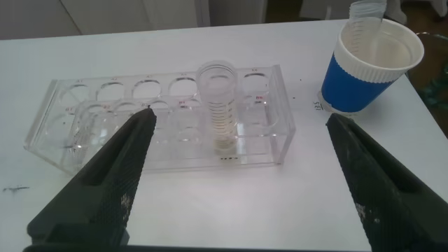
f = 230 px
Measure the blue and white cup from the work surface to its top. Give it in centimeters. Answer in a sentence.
Its top is 8.9 centimeters up.
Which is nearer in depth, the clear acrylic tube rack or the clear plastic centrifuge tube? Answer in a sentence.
That's the clear plastic centrifuge tube.
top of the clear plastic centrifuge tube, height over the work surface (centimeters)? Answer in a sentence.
It reaches 11.9 centimeters.
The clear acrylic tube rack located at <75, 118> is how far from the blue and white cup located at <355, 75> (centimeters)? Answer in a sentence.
My estimate is 27.3 centimeters.
